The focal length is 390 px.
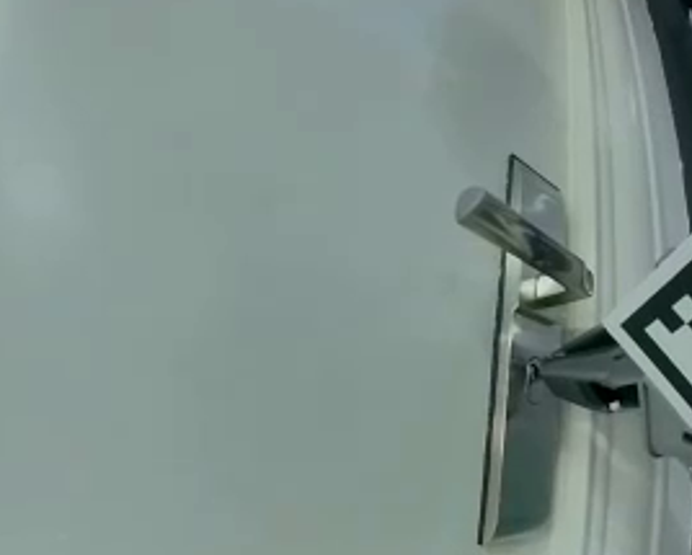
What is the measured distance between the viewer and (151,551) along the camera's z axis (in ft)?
0.518

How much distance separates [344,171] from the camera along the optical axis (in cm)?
26.2

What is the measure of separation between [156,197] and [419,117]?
193 millimetres

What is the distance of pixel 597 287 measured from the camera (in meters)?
0.298

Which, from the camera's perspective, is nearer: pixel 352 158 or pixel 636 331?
pixel 636 331

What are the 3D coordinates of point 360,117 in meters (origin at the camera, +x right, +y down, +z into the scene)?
(0.006, -0.111, 0.279)

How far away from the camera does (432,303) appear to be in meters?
0.261

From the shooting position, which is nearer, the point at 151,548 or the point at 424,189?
the point at 151,548

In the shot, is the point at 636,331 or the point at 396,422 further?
the point at 396,422

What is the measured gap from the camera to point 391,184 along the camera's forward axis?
27.4 cm

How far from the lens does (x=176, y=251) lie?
0.208 meters

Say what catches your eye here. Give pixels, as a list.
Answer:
- door (122, 287)

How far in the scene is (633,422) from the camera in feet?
0.859

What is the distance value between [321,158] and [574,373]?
205mm

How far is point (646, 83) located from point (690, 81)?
0.923 feet

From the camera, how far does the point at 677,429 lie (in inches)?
4.66

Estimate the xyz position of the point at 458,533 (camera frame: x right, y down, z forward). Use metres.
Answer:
(0.066, 0.168, 0.214)

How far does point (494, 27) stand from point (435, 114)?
182 mm
